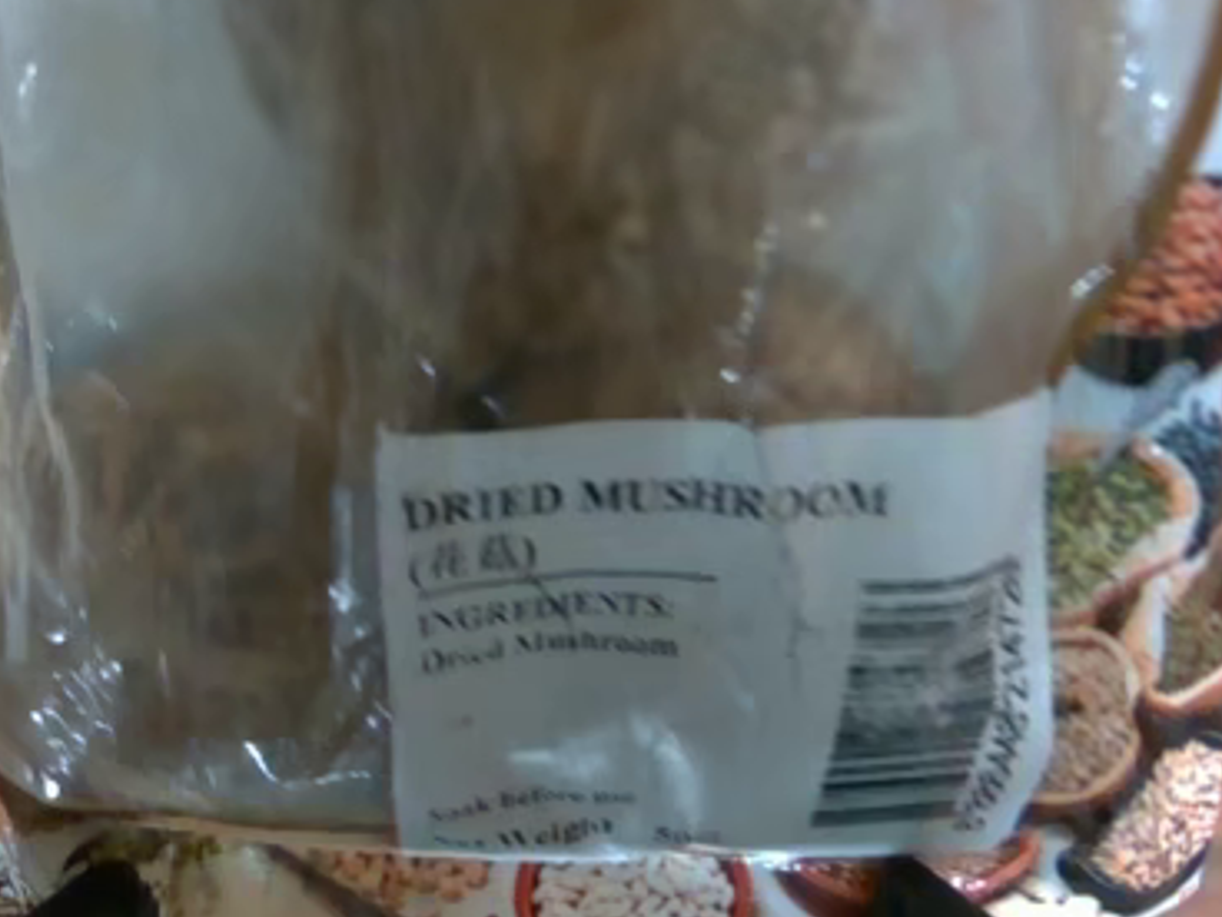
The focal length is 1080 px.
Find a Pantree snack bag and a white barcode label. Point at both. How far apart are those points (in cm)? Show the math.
Pantree snack bag: pixel (373, 333), depth: about 6.7 cm
White barcode label: pixel (722, 616), depth: about 7.2 cm
Offset across the image: about 2.9 cm
Depth offset = 7.2 - 6.7 = 0.5 cm
Straight-line distance = sqrt(offset across the image^2 + depth offset^2) = sqrt(2.9^2 + 0.5^2) = 2.9 cm
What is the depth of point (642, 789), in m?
0.077
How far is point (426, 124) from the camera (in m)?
0.064
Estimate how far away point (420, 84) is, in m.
0.064
